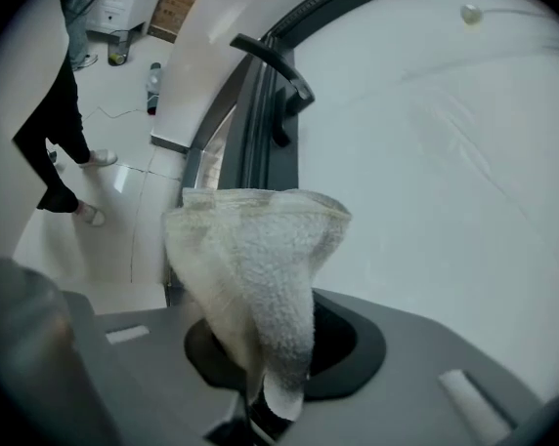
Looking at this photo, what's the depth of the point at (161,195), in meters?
0.724 meters
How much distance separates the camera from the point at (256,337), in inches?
2.4 inches
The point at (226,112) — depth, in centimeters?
55.1 centimeters
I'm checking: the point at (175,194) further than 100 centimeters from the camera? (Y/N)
N
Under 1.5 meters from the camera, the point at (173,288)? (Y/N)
Y
